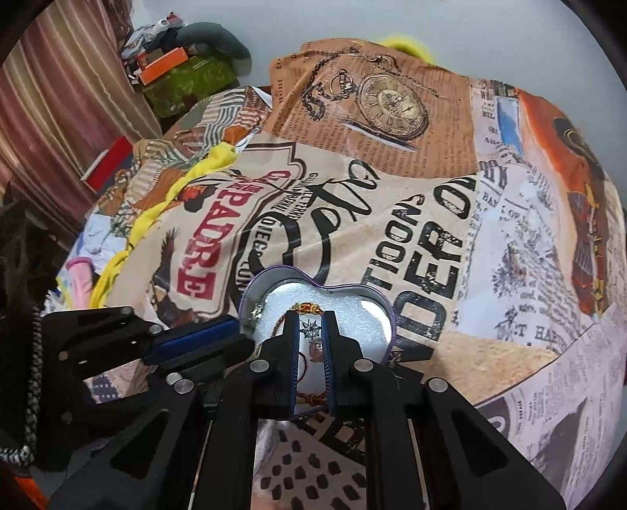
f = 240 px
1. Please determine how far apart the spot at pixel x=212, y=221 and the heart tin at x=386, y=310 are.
17.3 centimeters
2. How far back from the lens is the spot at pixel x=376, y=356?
12.7 centimeters
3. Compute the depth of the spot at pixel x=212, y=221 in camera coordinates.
21.7 centimeters
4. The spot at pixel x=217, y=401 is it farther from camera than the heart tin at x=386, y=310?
no
